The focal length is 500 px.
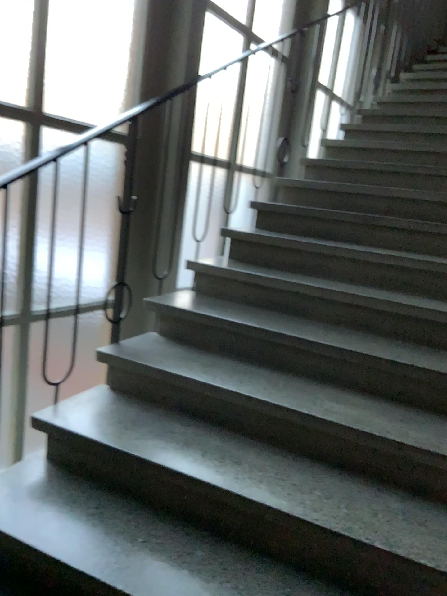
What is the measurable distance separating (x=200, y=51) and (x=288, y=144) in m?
1.14

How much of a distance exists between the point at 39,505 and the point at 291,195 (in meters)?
2.34

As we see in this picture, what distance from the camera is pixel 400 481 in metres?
1.52

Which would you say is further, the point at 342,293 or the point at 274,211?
the point at 274,211

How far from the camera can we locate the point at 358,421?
157 cm

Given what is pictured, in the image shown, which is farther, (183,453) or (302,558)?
(183,453)

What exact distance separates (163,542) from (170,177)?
187cm

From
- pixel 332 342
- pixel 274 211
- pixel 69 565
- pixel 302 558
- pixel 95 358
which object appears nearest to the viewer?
pixel 69 565

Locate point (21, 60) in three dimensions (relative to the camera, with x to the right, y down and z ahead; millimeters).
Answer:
(-799, -915, 1983)

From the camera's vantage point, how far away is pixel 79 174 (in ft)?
6.75

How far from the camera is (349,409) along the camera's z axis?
5.49 feet

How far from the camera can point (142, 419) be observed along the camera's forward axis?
176cm

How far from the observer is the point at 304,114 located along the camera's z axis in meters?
3.89

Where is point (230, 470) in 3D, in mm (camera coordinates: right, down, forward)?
(24, 537, 1504)

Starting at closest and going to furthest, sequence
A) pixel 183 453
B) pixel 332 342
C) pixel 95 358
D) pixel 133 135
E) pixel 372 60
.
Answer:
pixel 183 453, pixel 332 342, pixel 95 358, pixel 133 135, pixel 372 60

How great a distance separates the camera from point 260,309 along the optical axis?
2.31 meters

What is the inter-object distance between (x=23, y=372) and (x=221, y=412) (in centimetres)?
68

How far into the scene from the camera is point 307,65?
3.88 metres

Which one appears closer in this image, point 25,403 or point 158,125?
point 25,403

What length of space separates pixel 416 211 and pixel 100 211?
1699 mm

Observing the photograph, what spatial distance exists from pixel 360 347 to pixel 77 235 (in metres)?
1.13

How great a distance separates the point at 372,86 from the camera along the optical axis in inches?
173

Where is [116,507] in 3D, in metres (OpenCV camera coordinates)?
(-0.32, 0.65, 1.50)
